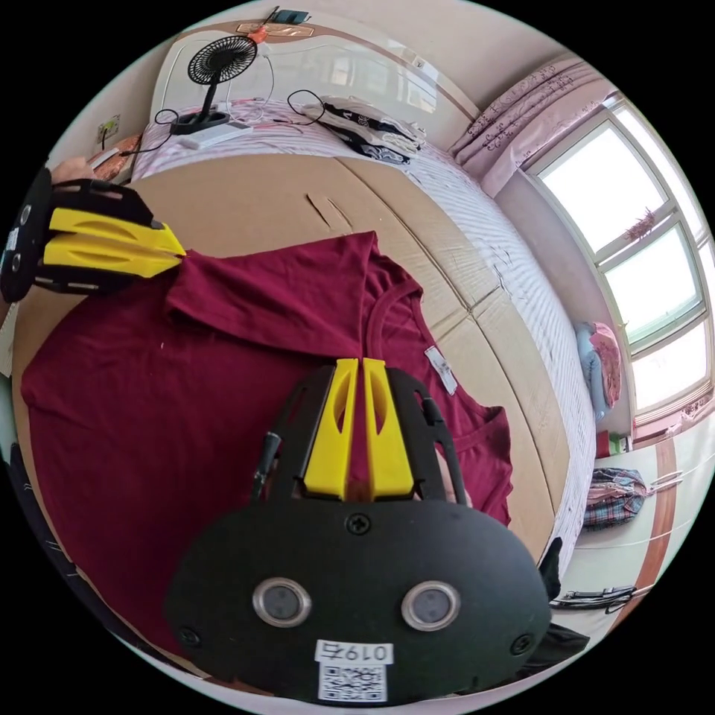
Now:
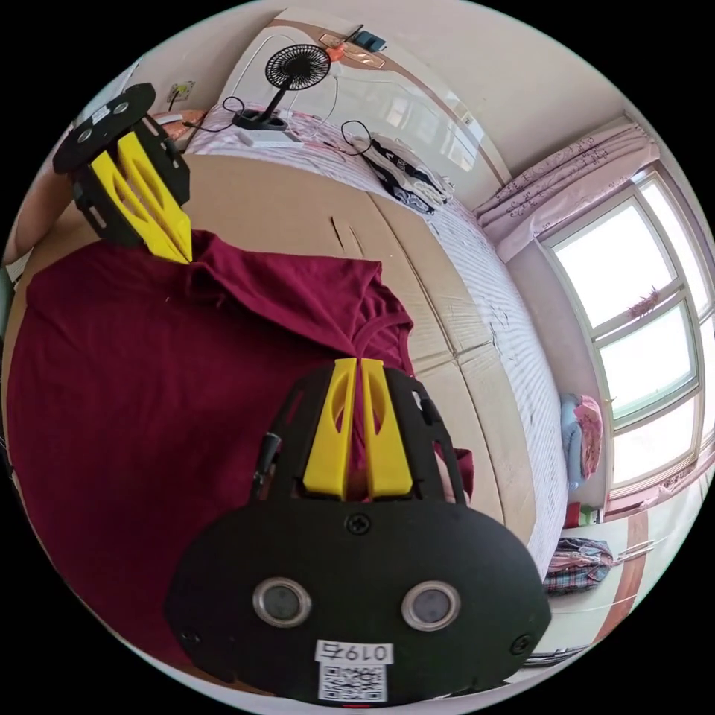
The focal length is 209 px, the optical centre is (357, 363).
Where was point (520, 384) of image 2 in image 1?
[535, 322]
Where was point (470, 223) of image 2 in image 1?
[448, 163]
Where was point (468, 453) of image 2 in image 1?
[500, 409]
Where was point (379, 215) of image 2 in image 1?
[355, 178]
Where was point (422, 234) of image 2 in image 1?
[404, 187]
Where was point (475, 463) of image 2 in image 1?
[508, 417]
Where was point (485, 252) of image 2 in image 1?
[471, 190]
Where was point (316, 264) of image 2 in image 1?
[306, 251]
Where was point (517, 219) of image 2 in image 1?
[495, 151]
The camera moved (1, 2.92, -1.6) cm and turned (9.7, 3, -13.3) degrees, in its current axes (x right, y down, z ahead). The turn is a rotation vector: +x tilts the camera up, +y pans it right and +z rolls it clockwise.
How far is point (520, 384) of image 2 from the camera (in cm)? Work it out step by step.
Same point in image 1: (535, 322)
Lens distortion: too large to triangulate
Depth ≈ 76.1 cm
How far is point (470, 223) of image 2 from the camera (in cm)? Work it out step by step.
Same point in image 1: (448, 163)
Lens distortion: too large to triangulate
Depth ≈ 134.5 cm
